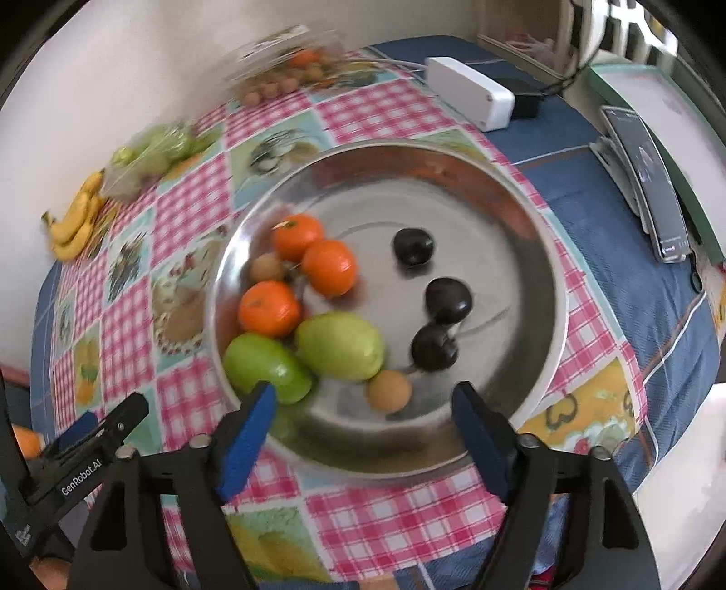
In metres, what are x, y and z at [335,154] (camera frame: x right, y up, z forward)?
(-0.021, 0.125, 0.194)

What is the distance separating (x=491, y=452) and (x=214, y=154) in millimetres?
403

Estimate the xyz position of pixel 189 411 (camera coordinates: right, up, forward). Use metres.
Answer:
(-0.145, -0.084, 0.191)

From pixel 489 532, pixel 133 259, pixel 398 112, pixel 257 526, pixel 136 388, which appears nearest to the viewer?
pixel 489 532

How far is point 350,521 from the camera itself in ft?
0.47

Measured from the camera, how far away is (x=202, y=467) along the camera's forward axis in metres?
0.06

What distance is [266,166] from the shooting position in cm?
25.4

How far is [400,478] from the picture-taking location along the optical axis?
0.12 meters

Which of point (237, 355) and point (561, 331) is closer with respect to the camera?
point (561, 331)

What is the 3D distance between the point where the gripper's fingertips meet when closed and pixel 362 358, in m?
0.02

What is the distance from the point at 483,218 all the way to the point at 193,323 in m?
0.25

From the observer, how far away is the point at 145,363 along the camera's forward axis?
21.5 centimetres

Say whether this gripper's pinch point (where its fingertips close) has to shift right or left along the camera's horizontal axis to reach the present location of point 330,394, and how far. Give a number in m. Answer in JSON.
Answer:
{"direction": "left", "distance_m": 0.021}

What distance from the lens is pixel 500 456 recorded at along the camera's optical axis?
64 mm

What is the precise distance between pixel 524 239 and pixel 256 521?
27.5 centimetres

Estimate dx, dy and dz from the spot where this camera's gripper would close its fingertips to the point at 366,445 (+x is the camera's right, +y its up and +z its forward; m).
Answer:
(0.002, -0.043, 0.022)

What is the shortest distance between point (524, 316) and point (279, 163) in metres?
0.27

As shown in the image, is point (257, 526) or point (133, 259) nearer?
point (257, 526)

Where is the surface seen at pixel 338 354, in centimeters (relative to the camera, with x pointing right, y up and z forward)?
(-1.2, -2.3, 14.5)

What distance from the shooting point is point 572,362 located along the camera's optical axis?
14.7cm

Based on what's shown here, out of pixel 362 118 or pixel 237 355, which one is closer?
pixel 237 355

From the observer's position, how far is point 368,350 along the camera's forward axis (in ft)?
0.47

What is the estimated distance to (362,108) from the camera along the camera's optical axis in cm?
25.7

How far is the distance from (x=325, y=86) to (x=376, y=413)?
1.295ft

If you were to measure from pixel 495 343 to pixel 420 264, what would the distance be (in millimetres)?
74

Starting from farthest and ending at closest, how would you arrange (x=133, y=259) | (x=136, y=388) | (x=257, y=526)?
(x=133, y=259), (x=136, y=388), (x=257, y=526)

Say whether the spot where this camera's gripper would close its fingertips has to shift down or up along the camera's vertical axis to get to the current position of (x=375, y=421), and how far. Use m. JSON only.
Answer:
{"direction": "down", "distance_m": 0.032}
